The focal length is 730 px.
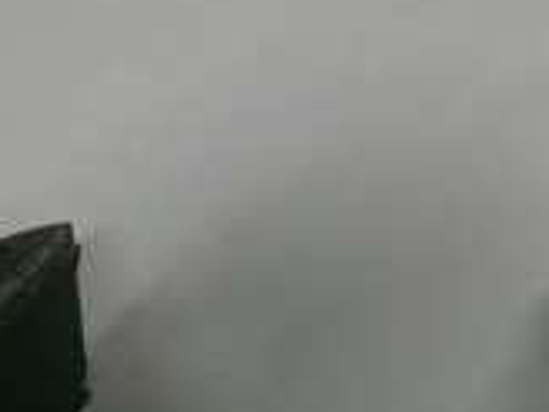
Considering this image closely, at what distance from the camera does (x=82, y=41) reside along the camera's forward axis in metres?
0.137

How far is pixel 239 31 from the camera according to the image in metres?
0.137

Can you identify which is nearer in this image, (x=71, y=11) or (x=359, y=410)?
(x=359, y=410)

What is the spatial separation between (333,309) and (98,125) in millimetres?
52

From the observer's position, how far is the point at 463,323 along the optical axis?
0.110 m

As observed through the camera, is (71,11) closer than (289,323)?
No

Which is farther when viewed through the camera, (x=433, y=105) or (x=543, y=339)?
(x=433, y=105)

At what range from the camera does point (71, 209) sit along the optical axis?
0.396ft

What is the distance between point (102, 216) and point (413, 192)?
0.051 m

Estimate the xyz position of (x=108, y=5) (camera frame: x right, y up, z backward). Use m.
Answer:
(-0.032, 0.038, -0.140)

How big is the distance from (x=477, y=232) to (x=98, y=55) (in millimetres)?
75

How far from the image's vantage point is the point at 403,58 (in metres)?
0.133

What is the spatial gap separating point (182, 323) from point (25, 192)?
0.036 m

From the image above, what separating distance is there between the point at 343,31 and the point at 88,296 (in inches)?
2.62

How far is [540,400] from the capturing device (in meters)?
0.104

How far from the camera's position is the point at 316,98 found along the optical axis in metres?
0.130

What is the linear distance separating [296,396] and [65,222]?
0.046 meters

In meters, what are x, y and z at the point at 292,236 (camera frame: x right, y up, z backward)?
(0.003, -0.005, -0.118)

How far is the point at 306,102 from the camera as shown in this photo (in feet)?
0.424

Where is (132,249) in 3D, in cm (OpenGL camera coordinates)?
(-2.3, -0.7, -11.7)

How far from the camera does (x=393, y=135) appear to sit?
0.413 feet
